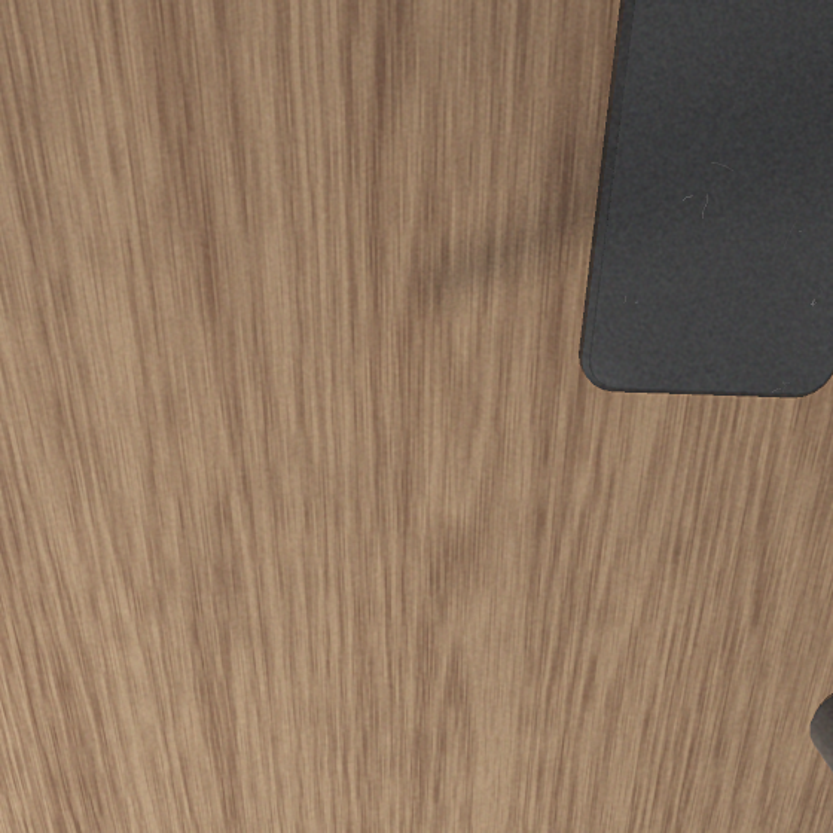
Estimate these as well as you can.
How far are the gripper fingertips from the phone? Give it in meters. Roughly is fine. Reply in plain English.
From the end effector fingertips to the phone it is 0.15 m.
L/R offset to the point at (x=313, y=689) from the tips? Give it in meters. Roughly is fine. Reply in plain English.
The left-right offset of the point at (x=313, y=689) with respect to the end effector is 0.03 m to the left.
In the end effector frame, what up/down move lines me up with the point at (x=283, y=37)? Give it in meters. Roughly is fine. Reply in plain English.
Relative to where the jaws point in the wrist view, the point at (x=283, y=37) is 0.10 m up.
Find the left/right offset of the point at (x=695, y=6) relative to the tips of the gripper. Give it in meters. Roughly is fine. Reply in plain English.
Compared with the fingertips, the point at (x=695, y=6) sits off to the side by 0.07 m to the right.
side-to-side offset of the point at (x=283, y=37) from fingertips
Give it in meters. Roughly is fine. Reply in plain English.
The left/right displacement of the point at (x=283, y=37) relative to the tool tip is 0.03 m to the left.
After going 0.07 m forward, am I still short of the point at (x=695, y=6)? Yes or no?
Yes
